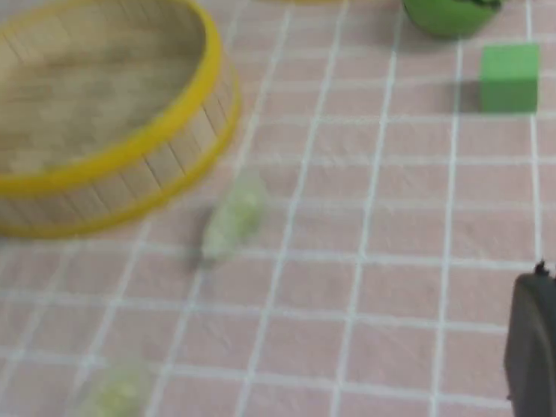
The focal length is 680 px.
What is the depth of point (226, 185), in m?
0.478
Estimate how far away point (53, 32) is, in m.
0.575
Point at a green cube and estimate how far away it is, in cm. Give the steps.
Position in the image: (509, 61)
Edge pixels: (509, 45), (509, 112)
Size in the image = 112 - 45 = 67 px
Physical size ≈ 4.5 cm
Distance from the camera = focal length * physical size / size in the image = 680 * 4.5 / 67 = 45.7 cm
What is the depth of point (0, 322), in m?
0.437
